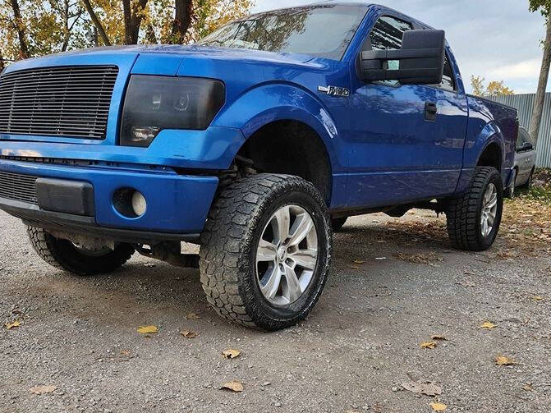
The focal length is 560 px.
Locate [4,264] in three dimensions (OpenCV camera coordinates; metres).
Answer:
(-2.28, 0.49, 4.66)

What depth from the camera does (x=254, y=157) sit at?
3.73 m

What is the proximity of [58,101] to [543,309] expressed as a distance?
3350 millimetres

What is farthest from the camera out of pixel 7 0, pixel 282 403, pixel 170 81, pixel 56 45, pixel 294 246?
pixel 56 45

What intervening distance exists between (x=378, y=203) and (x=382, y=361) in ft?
5.44

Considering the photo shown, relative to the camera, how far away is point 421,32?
350 centimetres

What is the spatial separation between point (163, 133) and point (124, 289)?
1.65 m

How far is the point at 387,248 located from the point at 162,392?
4050 mm

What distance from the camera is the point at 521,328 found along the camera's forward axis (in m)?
3.44

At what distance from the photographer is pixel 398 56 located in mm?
3601

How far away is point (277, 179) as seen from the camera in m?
3.14

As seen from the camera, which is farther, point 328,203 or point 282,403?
point 328,203

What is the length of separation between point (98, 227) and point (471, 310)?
97.6 inches

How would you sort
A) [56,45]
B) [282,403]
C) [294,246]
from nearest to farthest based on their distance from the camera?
[282,403], [294,246], [56,45]

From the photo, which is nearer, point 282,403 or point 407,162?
point 282,403

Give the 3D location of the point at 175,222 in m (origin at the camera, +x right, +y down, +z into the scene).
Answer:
(-0.50, 0.08, 2.79)

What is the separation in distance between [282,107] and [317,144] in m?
0.49

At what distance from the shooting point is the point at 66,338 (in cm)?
302

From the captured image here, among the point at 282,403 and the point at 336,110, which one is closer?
the point at 282,403

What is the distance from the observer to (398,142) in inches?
168

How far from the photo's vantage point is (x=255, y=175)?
10.4 ft

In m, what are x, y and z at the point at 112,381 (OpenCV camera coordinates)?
(-0.75, 0.80, 2.53)

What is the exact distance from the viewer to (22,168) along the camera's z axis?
3083 millimetres
